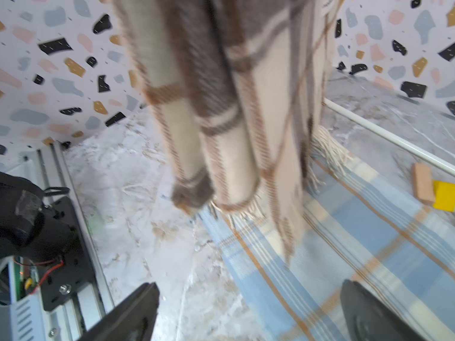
**Question:** Say right or left: where is the wood block at pixel <424, 194> relative to the gripper jaws in the photo? Answer in JSON.
**Answer:** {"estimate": "right"}

**Question:** Would the yellow block at pixel <447, 190> need to move right to be level horizontally with the gripper, the gripper staying put? Answer in JSON.
**Answer:** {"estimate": false}

